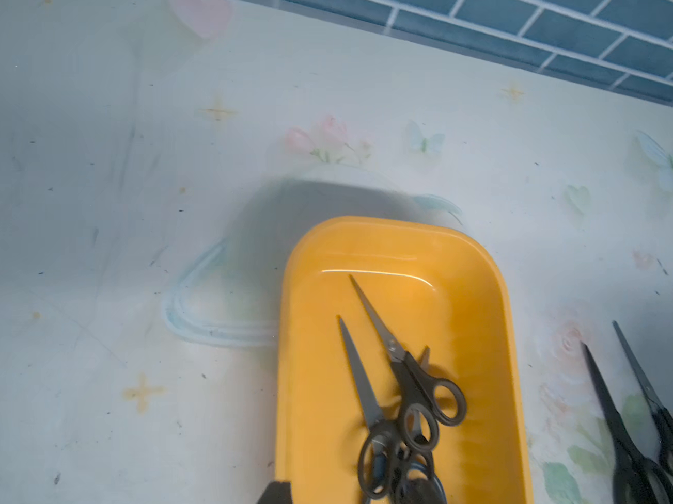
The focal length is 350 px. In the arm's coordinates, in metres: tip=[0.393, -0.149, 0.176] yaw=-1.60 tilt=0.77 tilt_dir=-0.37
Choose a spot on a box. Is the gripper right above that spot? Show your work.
Box: pixel (399, 239)
Spot straight below the gripper: (278, 416)
Gap right in the picture ~ 0.077 m
Gap up in the picture ~ 0.116 m
Picture right, in the arm's axes = (cos(yaw), sin(yaw)) = (cos(-1.60), sin(-1.60)) = (-0.029, -1.000)
Picture up, in the arm's axes = (-sin(yaw), cos(yaw)) = (1.000, -0.029)
Move = gap right * picture right + gap up * picture up = 0.077 * (-0.029, -1.000) + 0.116 * (1.000, -0.029) = (0.114, -0.080) m
New position = tip + move = (0.393, -0.149) + (0.114, -0.080) = (0.507, -0.229) m
Length of the move = sqrt(0.114**2 + (-0.080)**2) = 0.139 m
Lined up (within 0.02 m)? 0.139 >= 0.02, so no
